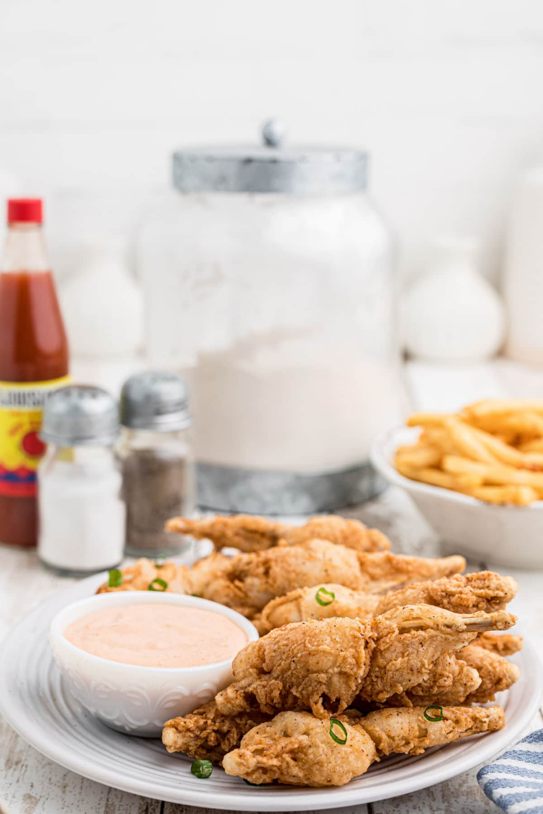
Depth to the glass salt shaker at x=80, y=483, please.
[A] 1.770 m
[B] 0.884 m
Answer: B
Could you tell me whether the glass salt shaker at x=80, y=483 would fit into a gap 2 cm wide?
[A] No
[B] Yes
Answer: A
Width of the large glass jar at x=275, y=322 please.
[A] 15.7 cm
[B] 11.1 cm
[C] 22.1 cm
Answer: A
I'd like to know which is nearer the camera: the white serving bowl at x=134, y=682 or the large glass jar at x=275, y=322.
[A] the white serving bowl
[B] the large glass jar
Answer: A
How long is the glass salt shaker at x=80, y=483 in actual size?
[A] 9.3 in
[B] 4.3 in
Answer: B
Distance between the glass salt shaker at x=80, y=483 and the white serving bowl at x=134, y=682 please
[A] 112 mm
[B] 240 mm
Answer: B
